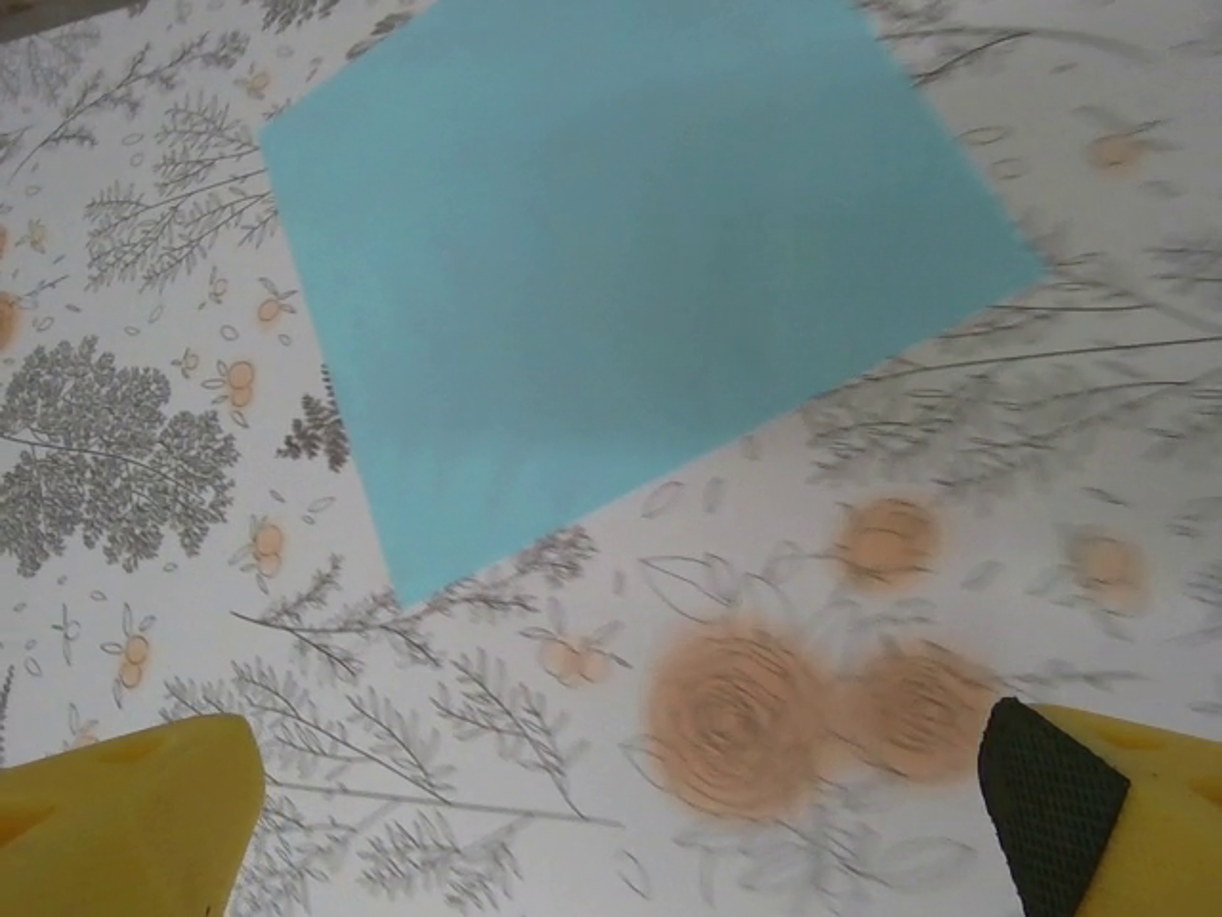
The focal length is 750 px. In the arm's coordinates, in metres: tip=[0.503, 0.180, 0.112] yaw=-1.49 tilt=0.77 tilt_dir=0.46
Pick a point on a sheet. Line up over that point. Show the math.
Sheet: at (631, 251)
Where the gripper would land: (752, 700)
Error right in the image ~ -0.026 m
Error up in the image ~ 0.123 m
Image right, in the arm's axes = (cos(yaw), sin(yaw)) = (cos(-1.49), sin(-1.49)) = (0.081, -0.997)
Image up, in the arm's axes = (-sin(yaw), cos(yaw)) = (0.997, 0.081)
Move = error right * image right + error up * image up = -0.026 * (0.081, -0.997) + 0.123 * (0.997, 0.081) = (0.121, 0.036) m
New position = tip + move = (0.503, 0.180) + (0.121, 0.036) = (0.624, 0.216) m
Length of the move = sqrt(0.121**2 + 0.036**2) = 0.126 m
Lined up before the move (within 0.02 m)? 0.126 >= 0.02, so no
